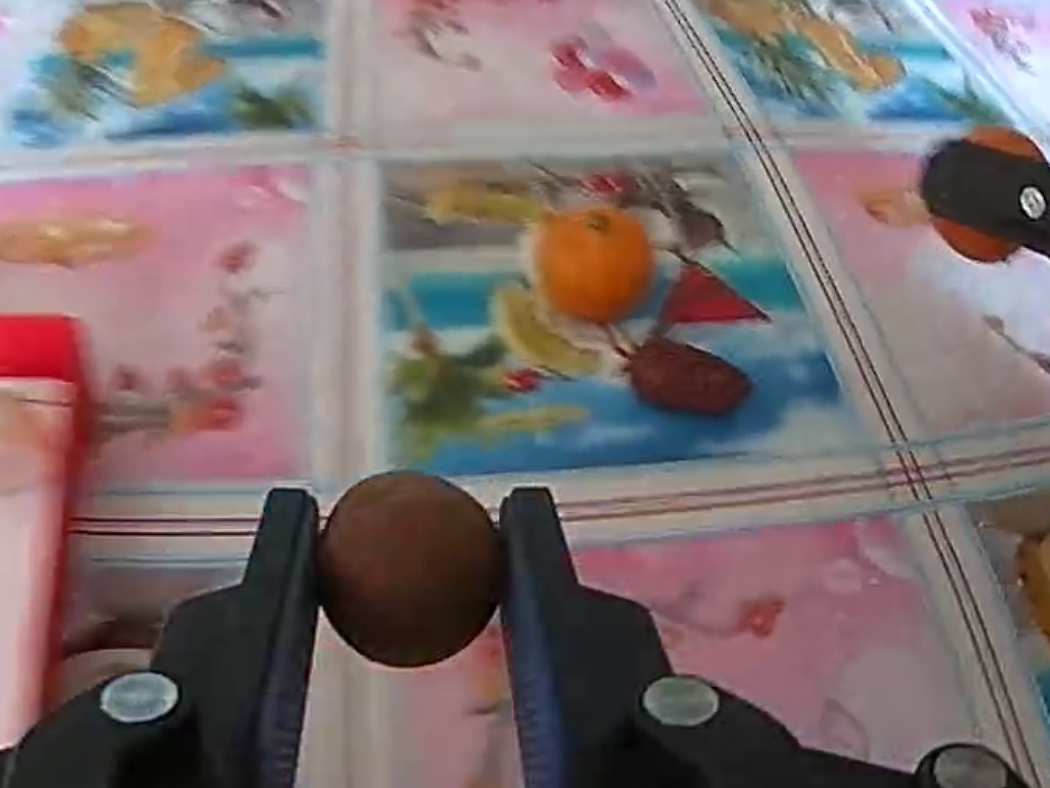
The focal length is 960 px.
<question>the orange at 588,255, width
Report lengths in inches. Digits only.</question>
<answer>1.2</answer>
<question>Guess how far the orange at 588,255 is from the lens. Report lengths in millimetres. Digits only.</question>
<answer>243</answer>
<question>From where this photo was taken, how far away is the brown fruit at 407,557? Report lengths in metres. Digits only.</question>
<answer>0.113</answer>
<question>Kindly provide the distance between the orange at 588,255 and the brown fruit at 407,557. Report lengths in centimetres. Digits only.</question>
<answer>14.4</answer>
